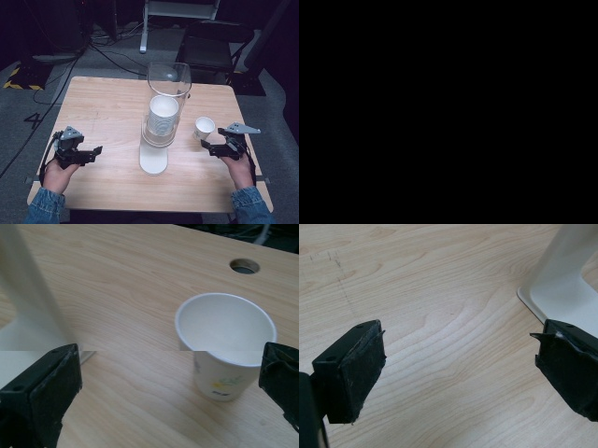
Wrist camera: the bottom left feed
[request] I want to know how far point (164,247) is from the camera.
[reply] Approx. 394 mm.
[request] Taking depth into account, what's the distance between point (146,380) and point (32,302)?
[reply] Approx. 134 mm.
[request] Roughly how far is point (172,424) from point (164,247) in the actual scene?
[reply] Approx. 328 mm.
[request] depth of point (172,424)
[reply] Approx. 184 mm.
[request] Find the depth of point (32,302).
[reply] Approx. 192 mm.
[request] Tell me the distance from the camera to point (216,417).
[reply] Approx. 185 mm.
